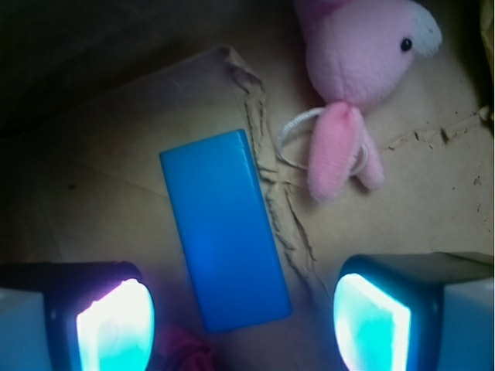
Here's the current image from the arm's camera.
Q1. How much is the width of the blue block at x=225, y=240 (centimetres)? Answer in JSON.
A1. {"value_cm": 3.7}

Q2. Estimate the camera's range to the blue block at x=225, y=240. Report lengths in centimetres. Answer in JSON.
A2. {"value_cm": 10.5}

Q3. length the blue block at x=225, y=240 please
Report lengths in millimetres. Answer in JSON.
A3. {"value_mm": 79}

